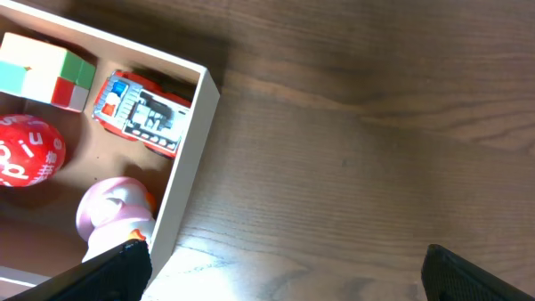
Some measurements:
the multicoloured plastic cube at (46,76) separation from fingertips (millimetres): 271
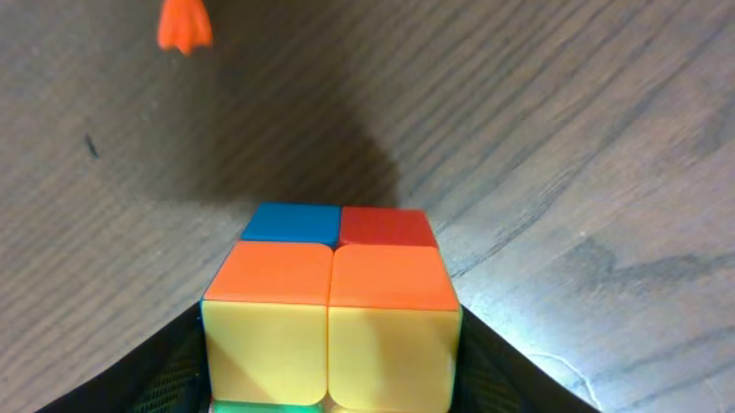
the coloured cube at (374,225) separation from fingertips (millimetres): 32
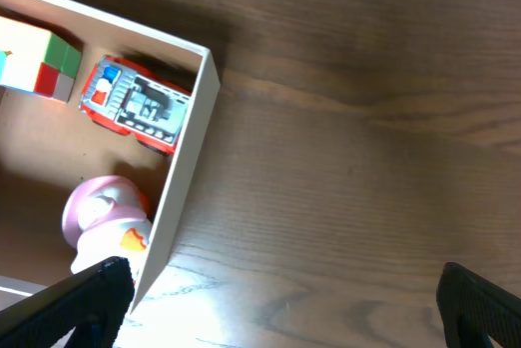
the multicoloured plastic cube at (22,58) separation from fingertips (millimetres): 271
